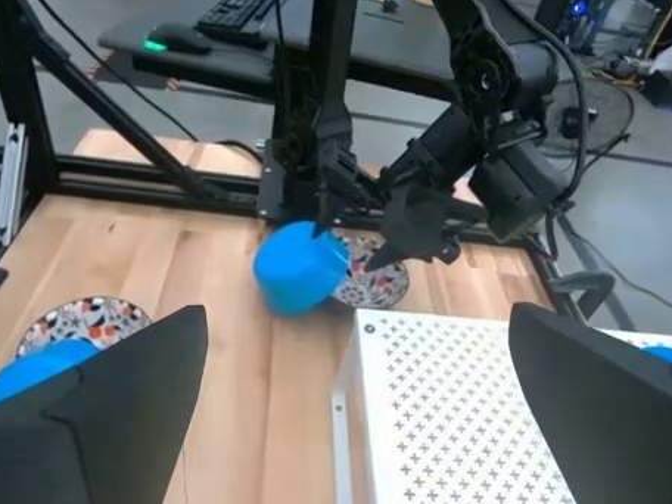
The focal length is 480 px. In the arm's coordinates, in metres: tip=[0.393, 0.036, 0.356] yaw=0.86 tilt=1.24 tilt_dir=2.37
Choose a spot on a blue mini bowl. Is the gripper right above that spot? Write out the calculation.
Blue mini bowl: at (299, 266)
Spot straight below the gripper: below the image
Gap right in the image: about 0.014 m
Gap up in the image: about 0.317 m
Image right, in the arm's axes = (cos(yaw), sin(yaw)) = (cos(0.86), sin(0.86)) = (0.652, 0.758)
Image up, in the arm's axes = (-sin(yaw), cos(yaw)) = (-0.758, 0.652)
Move = gap right * image right + gap up * image up = 0.014 * (0.652, 0.758) + 0.317 * (-0.758, 0.652) = (-0.231, 0.217) m
Goal = tip + move = (0.393, 0.036) + (-0.231, 0.217) = (0.162, 0.253) m
Length of the move = sqrt((-0.231)^2 + 0.217^2) = 0.317 m
Lined up (within 0.02 m)? 0.317 >= 0.02, so no
